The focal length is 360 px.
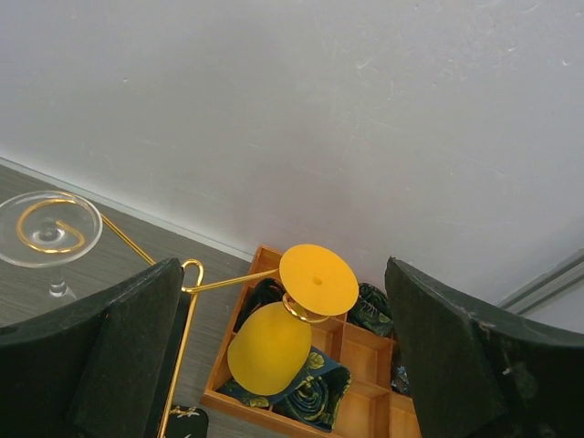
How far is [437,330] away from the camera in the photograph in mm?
98

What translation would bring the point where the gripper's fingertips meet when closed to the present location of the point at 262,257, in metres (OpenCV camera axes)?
(-0.041, 0.042, 0.473)

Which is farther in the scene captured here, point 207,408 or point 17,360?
point 207,408

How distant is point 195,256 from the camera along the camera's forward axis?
2.017ft

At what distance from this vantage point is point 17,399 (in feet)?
0.201

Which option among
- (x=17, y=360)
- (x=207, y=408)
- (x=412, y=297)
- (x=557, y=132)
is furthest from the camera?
(x=207, y=408)

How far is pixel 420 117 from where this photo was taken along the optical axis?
438 millimetres

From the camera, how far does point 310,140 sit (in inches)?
19.31

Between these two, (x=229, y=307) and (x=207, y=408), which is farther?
(x=229, y=307)

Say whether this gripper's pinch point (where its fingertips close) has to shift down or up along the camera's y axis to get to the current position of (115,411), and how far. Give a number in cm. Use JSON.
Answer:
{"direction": "down", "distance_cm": 3.2}

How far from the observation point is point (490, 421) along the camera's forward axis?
0.074 metres

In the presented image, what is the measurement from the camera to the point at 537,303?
0.575 m

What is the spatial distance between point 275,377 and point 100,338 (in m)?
0.314

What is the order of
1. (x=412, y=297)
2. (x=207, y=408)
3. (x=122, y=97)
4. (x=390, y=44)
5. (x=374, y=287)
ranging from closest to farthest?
(x=412, y=297) < (x=390, y=44) < (x=207, y=408) < (x=122, y=97) < (x=374, y=287)

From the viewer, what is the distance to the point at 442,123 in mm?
438

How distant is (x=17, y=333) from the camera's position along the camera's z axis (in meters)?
0.071

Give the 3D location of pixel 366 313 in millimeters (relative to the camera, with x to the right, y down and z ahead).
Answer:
(127, 145, 574)

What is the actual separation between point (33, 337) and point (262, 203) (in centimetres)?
52.1

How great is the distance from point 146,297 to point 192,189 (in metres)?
0.500

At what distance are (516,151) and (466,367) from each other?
0.451 m

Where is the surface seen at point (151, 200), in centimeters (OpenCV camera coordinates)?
(-24.0, -4.0, 63.0)

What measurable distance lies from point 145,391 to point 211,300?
47.1 cm

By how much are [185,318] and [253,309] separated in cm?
26.5

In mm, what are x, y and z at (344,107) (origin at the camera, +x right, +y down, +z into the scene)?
(72, -146, 450)

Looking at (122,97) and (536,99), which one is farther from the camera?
(122,97)

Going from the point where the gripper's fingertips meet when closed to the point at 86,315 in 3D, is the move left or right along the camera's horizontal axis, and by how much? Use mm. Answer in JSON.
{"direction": "left", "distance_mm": 46}

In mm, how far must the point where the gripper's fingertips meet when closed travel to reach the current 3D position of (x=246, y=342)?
249
